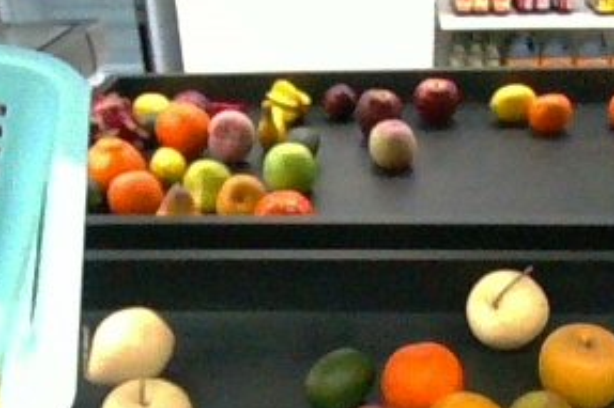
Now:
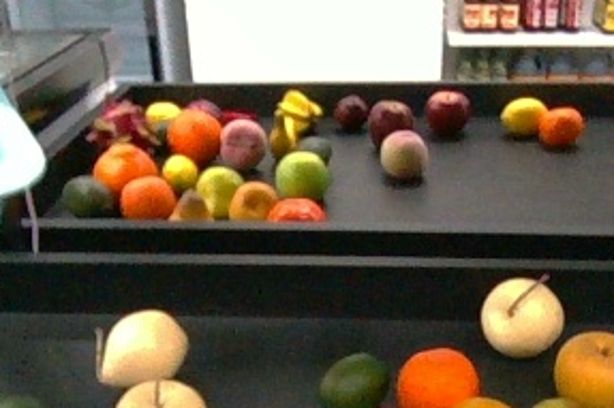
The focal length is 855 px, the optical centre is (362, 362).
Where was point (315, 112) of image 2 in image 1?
[303, 101]
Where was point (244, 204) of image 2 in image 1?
[231, 197]
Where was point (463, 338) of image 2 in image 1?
[449, 330]
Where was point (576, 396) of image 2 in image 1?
[559, 388]
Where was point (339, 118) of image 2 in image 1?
[327, 107]
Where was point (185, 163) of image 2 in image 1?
[172, 156]
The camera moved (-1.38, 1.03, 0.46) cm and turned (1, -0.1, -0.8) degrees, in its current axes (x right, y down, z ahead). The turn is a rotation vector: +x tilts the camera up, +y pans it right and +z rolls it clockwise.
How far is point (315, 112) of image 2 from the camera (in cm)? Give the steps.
In image 1: (303, 101)
Lens distortion: small
Without the rotation = (303, 101) rotated by (-1, 0.1, 0.8) degrees = (308, 116)
Parallax in x = 308 - 315 = -7 px, too small to triangulate
Estimated depth ≈ 176.3 cm
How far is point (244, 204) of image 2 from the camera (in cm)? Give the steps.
In image 1: (231, 197)
Lens distortion: small
Without the rotation = (231, 197) rotated by (-1, 0.1, 0.8) degrees = (235, 211)
Parallax in x = 235 - 244 = -9 px, too small to triangulate
Estimated depth ≈ 127.1 cm
